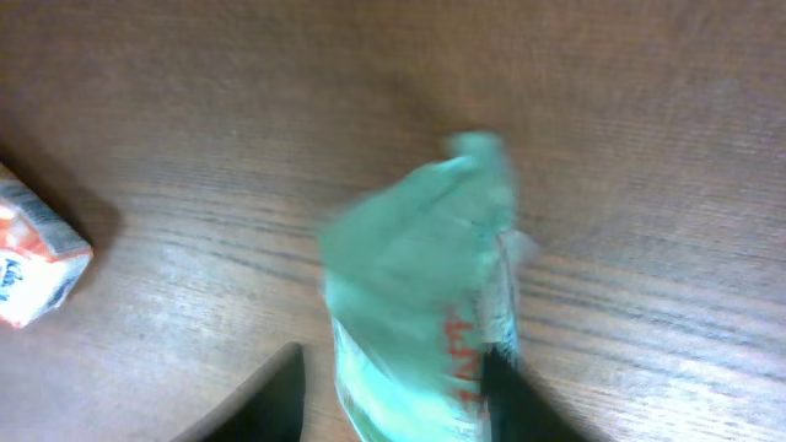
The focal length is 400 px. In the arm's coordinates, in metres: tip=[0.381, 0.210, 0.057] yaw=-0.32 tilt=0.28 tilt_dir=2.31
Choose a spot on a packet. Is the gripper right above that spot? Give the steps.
Packet: pixel (424, 249)
Where the gripper would land: (423, 280)
Error right in the image: about 0.000 m
Error up in the image: about 0.009 m
Image right, in the arm's axes = (cos(yaw), sin(yaw)) = (cos(-0.32), sin(-0.32)) = (0.949, -0.315)
Image up, in the arm's axes = (-sin(yaw), cos(yaw)) = (0.315, 0.949)
Move = error right * image right + error up * image up = 0.000 * (0.949, -0.315) + 0.009 * (0.315, 0.949) = (0.003, 0.009) m
Goal = tip + move = (0.381, 0.210) + (0.003, 0.009) = (0.384, 0.219) m
Length of the move = sqrt(0.003^2 + 0.009^2) = 0.009 m
Lined up (within 0.02 m)? 0.009 < 0.02, so yes
